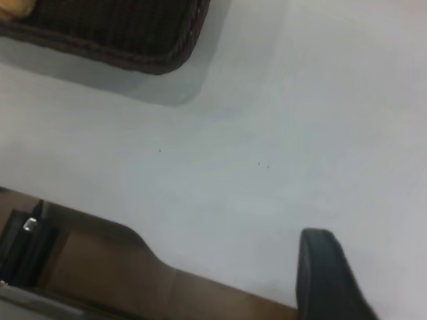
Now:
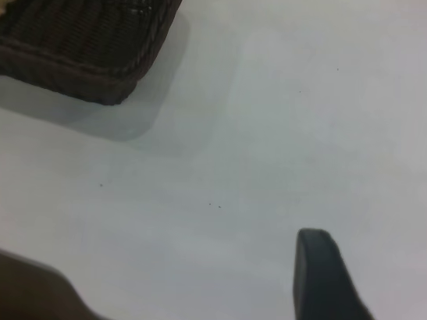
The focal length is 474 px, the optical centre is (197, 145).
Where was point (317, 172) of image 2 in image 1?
[365, 126]
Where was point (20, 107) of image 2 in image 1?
[81, 79]
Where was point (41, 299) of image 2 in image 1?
[121, 250]
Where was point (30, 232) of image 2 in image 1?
[104, 198]
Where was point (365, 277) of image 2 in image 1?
[407, 228]
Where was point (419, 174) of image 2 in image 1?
out of view
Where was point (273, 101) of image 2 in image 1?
[323, 50]
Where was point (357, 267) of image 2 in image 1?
[400, 218]
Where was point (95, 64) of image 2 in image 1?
[143, 29]
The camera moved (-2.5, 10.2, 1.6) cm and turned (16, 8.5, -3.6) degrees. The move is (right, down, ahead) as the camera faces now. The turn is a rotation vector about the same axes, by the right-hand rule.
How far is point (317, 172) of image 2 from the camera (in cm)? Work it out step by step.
Match in image 1: (365, 126)
Lens distortion: small
Corrected for the turn = (365, 126) rotated by (-16, -8.5, 3.6) degrees = (289, 267)
Parallax in y = 267 − 172 = 95 px
Pixels from centre = 267 − 145 = 122 px
Depth = (focal length × move down − pixels from centre × move ahead) ÷ parallax = (474 × 10.2 − 122 × 1.6) ÷ 95 = (4834.8 − 195.2) ÷ 95 = 4639.6 ÷ 95 = 48.8 cm
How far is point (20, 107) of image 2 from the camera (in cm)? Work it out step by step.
Match in image 1: (81, 79)
Lens distortion: small
Corrected for the turn = (81, 79) rotated by (-16, -8.5, 3.6) degrees = (3, 203)
Parallax in y = 203 − 107 = 96 px
Pixels from centre = 203 − 145 = 58 px
Depth = (focal length × move down − pixels from centre × move ahead) ÷ parallax = (474 × 10.2 − 58 × 1.6) ÷ 96 = (4834.8 − 92.8) ÷ 96 = 4742 ÷ 96 = 49.4 cm
